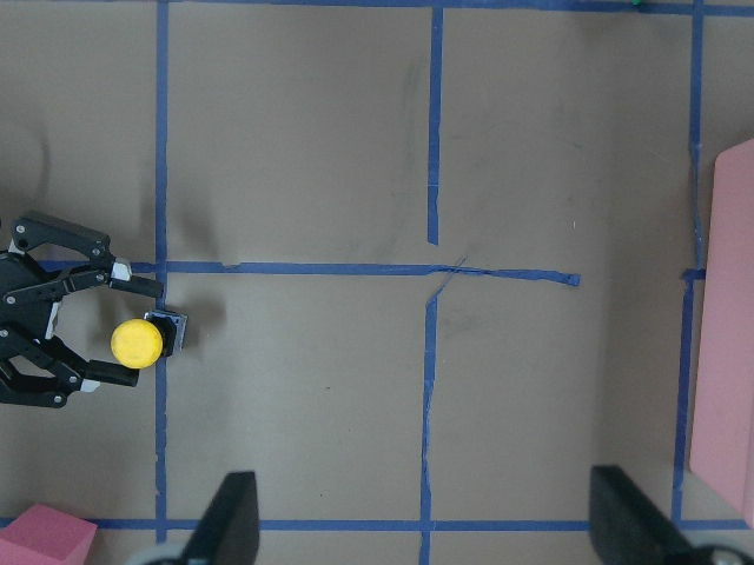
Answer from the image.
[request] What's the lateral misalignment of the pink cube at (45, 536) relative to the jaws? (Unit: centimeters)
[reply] Left 29.7cm
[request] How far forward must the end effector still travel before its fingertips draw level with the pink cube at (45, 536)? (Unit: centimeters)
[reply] Approximately 27.8cm
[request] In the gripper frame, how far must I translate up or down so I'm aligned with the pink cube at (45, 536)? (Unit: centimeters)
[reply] Down 18.6cm
